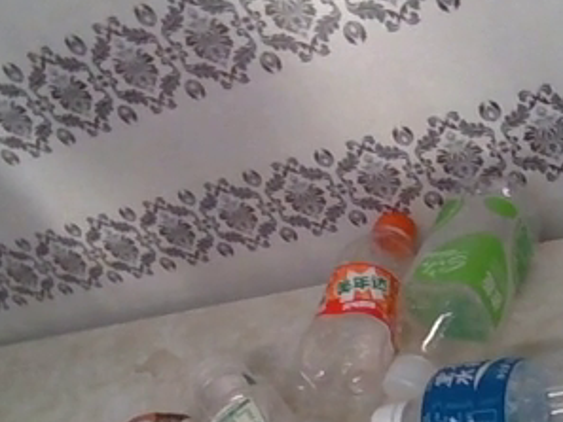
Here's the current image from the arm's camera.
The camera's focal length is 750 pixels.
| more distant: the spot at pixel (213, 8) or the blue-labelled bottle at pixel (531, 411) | spot at pixel (213, 8) |
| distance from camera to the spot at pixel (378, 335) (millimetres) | 439 |
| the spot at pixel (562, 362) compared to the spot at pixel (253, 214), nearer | spot at pixel (562, 362) |
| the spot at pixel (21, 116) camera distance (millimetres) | 574 |
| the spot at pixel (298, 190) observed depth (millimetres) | 549 |
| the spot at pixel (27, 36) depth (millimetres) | 526 |
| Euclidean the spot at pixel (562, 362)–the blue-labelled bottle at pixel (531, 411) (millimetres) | 29 |
